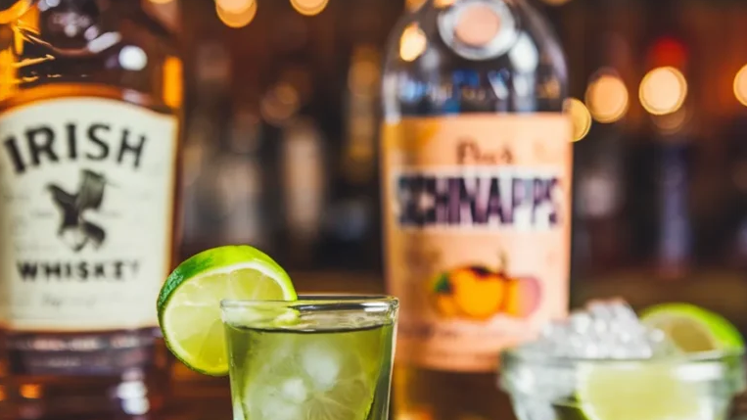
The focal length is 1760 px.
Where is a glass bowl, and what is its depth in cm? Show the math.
Position in the image: (623, 409)
Opposite edges: (516, 411), (728, 407)
Size in pixels = √((728 − 516)² + (411 − 407)²) = 212 px
Real size ≈ 7.1 cm
Distance from the camera = focal length × real size / size in pixels = 1760 × 7.1 / 212 = 58.9 cm
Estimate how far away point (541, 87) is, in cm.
70.5
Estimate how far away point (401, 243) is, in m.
0.666
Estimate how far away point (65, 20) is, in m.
0.685
